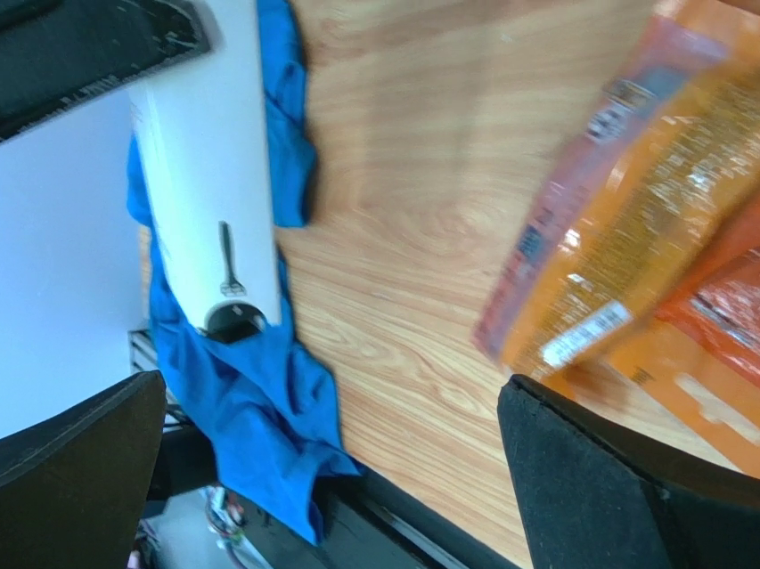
Input: A crop window starts centred on the image; to bring it closer to the blue cloth at pixel <252, 386>, should it slide left or right?
[A] right [B] left
Output: [B] left
Input: Cutting the print down the middle and keeping only the right piece, would you still have most of the blue cloth at pixel <252, 386>?
[A] no [B] yes
Output: [A] no
